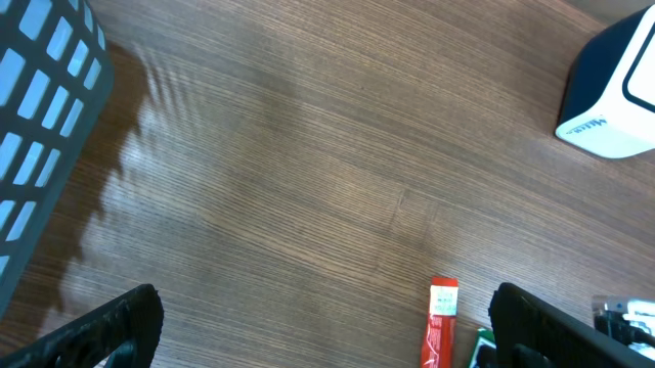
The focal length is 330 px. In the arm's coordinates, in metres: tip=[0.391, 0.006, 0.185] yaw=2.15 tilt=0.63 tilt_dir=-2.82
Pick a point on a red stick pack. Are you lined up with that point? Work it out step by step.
Red stick pack: at (442, 312)
Going straight down, the gripper lands at: (285, 256)
Gap right in the picture: about 0.143 m
Gap up in the picture: about -0.050 m
Picture right, in the arm's axes = (cos(yaw), sin(yaw)) = (cos(2.15), sin(2.15)) = (-0.547, 0.837)
Picture up, in the arm's axes = (-sin(yaw), cos(yaw)) = (-0.837, -0.547)
Move = gap right * picture right + gap up * picture up = 0.143 * (-0.547, 0.837) + (-0.050) * (-0.837, -0.547) = (-0.036, 0.147) m
New position = tip + move = (0.391, 0.006) + (-0.036, 0.147) = (0.355, 0.153) m
Distance to move = sqrt((-0.036)^2 + 0.147^2) = 0.151 m
Lined up (within 0.02 m)? 0.151 >= 0.02, so no
